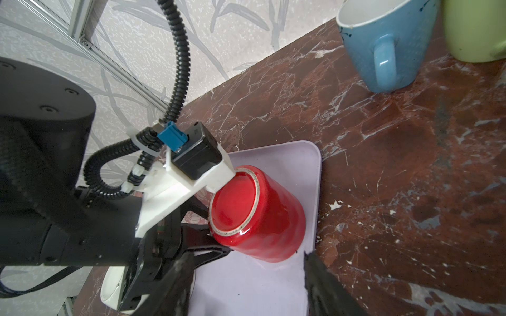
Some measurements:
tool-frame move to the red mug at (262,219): 0.016 metres right, 0.028 metres down, 0.057 metres forward
